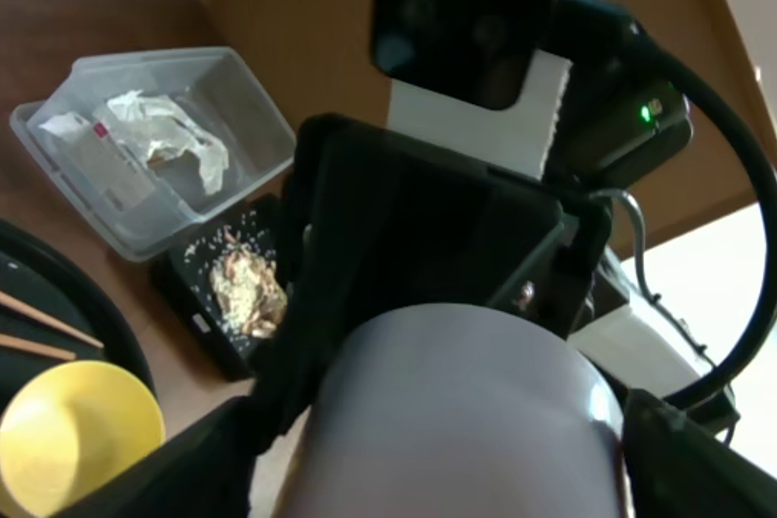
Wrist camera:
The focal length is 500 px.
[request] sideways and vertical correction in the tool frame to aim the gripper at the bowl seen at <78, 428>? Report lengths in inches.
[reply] 11.8 left, then 9.6 down
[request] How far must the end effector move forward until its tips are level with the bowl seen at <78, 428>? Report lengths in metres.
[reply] 0.227
